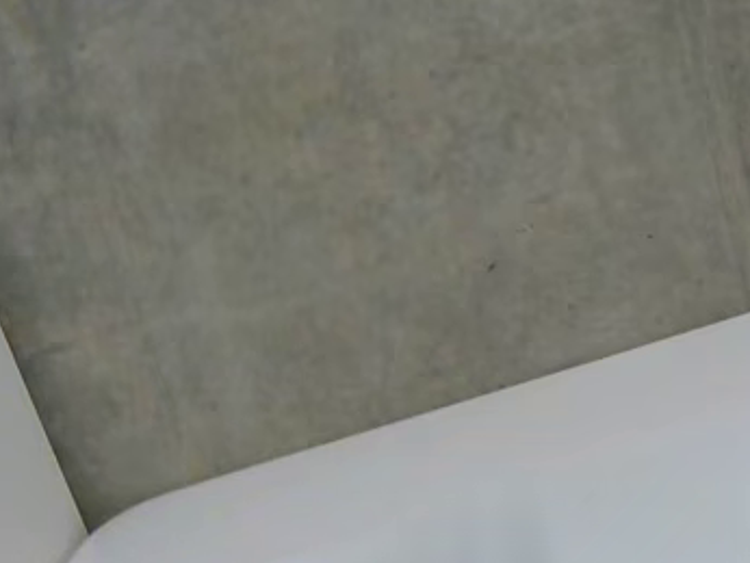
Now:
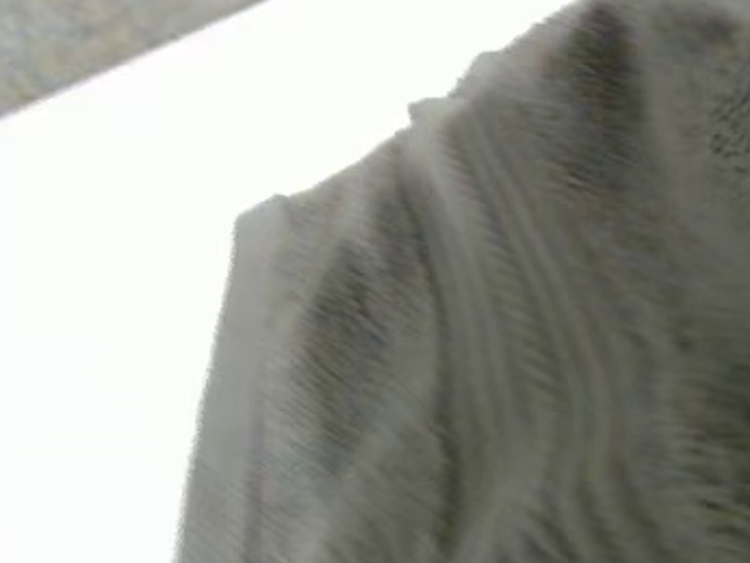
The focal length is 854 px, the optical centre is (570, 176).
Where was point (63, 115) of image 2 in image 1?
[415, 461]
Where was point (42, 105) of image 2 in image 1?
[390, 437]
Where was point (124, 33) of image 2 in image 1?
[462, 377]
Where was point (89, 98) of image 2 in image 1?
[436, 446]
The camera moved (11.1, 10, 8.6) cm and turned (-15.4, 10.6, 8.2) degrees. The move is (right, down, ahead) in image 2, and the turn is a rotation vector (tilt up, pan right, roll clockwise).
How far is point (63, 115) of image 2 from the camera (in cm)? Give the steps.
Same point in image 1: (415, 461)
Lens distortion: small
With the camera's turn undone = (415, 461) rotated by (15.4, -10.6, -8.2) degrees = (284, 259)
Parallax in x = 284 - 63 = 221 px
Pixels from centre = 284 - 570 = -286 px
Depth = (focal length · move right - pixels from centre · move ahead) / parallax = (854 · 11.1 - (-286) · 8.6) / 221 = (9479.4 - (-2459.6)) / 221 = 11939 / 221 = 54.0 cm
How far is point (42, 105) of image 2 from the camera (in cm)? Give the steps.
Same point in image 1: (390, 437)
Lens distortion: small
With the camera's turn undone = (390, 437) rotated by (15.4, -10.6, -8.2) degrees = (253, 241)
Parallax in x = 253 - 42 = 211 px
Pixels from centre = 253 - 570 = -317 px
Depth = (focal length · move right - pixels from centre · move ahead) / parallax = (854 · 11.1 - (-317) · 8.6) / 211 = (9479.4 - (-2726.2)) / 211 = 12205.6 / 211 = 57.8 cm
